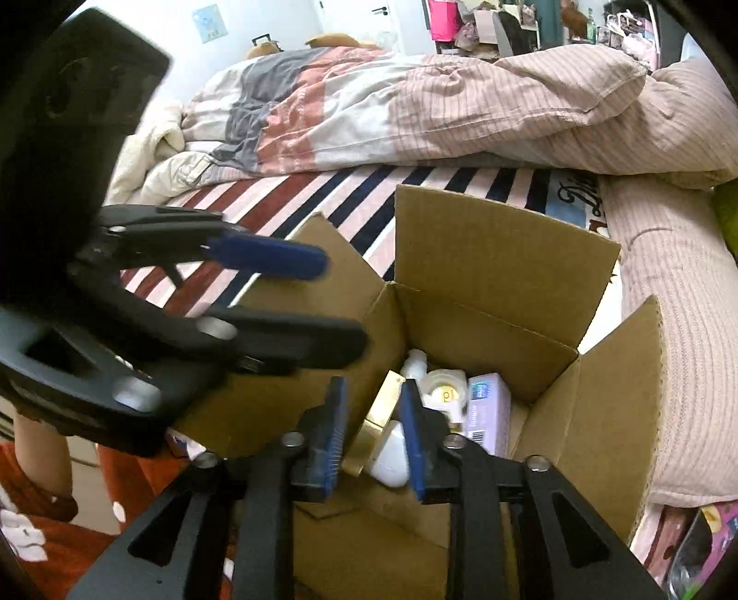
Question: The surface at (405, 132) is less than 200 millimetres from camera, true? Write 1 for yes and 0 for no.
Answer: 0

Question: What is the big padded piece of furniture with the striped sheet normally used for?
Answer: Sleeping or resting

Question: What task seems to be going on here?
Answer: A gripper seems to be putting small items into a cardboard box or taking them out.

Question: How far is the lilac carton at pixel (488, 415) from me, looking through this camera? No need to be exact.
Answer: About 184 millimetres

Question: Tell me if the white bottle at pixel (390, 450) is nearer to the camera than 100 millimetres. Write 1 for yes and 0 for no.
Answer: 0

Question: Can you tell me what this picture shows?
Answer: Black gripper jaws with blue tips are around an open cardboard box holding a few small items, with a bed with striped bedding behind it in a bedroom.

